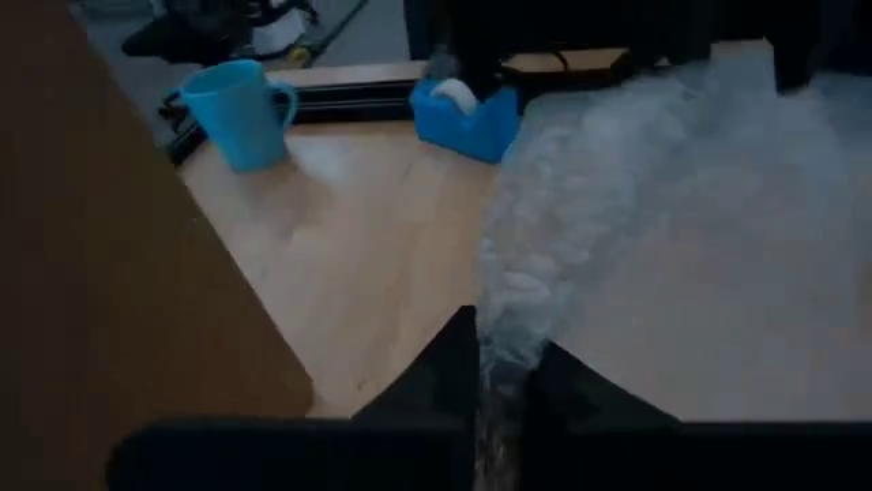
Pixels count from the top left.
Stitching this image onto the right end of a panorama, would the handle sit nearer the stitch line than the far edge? yes
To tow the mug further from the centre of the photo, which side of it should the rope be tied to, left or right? left
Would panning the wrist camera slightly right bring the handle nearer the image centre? no
